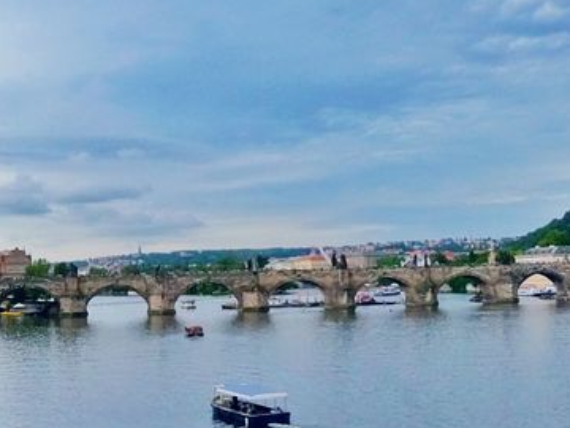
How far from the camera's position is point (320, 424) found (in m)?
58.5

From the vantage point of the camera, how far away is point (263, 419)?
57.0 meters

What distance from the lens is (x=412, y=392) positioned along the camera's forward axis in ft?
227

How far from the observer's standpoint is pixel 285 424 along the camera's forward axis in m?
57.6

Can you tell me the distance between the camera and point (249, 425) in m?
56.9

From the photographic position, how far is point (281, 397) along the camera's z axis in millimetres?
60017
